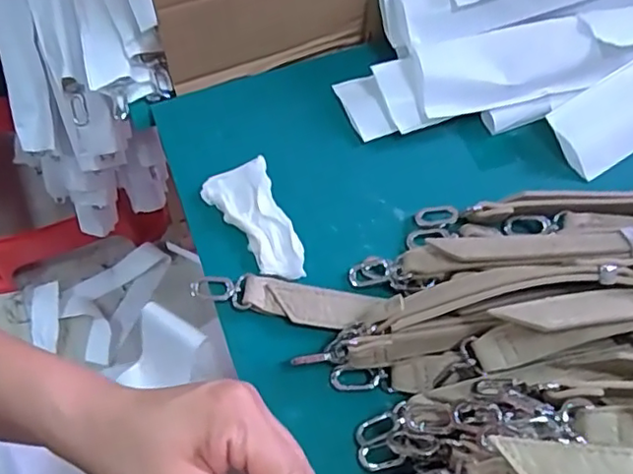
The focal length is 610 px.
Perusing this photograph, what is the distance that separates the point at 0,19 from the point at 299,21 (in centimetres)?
34.8

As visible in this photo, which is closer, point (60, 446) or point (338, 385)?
point (60, 446)

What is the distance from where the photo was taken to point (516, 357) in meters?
0.345

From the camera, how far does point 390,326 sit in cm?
35.6

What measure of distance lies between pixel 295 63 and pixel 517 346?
285mm

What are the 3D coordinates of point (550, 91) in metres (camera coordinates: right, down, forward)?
(0.173, -0.107, 0.475)

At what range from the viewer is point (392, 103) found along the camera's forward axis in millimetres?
480

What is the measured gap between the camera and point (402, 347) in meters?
0.362

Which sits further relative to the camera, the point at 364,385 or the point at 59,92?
the point at 59,92

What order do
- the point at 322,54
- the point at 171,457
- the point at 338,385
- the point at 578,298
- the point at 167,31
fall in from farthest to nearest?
the point at 322,54
the point at 167,31
the point at 338,385
the point at 578,298
the point at 171,457

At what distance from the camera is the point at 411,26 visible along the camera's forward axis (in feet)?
1.535

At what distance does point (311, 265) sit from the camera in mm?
416

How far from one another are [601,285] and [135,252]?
100.4 centimetres

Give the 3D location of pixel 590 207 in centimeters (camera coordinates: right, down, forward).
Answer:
(18.1, -1.8, 42.3)

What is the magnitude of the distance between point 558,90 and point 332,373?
10.81 inches

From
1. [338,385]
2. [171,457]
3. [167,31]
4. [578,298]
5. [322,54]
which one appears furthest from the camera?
[322,54]

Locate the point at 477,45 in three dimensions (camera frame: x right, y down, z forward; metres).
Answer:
(0.118, -0.140, 0.469)

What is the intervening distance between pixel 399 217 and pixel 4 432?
28.7cm

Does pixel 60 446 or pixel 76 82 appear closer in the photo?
pixel 60 446

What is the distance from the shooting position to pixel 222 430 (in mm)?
243

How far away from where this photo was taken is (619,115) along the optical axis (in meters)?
0.473

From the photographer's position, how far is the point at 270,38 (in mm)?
483

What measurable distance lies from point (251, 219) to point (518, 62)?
0.231 m
